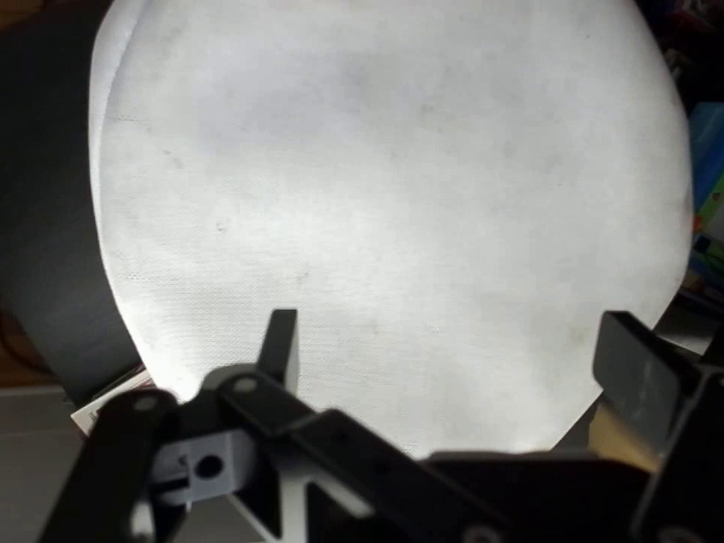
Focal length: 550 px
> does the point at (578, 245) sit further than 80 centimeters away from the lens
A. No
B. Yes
A
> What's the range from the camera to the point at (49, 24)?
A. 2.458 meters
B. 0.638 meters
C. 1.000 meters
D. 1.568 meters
B
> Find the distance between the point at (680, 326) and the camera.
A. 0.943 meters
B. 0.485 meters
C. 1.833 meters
A
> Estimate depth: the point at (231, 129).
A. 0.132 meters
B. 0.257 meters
B
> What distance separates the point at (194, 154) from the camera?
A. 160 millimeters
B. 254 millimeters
B
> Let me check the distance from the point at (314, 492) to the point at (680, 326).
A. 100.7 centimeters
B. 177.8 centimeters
A
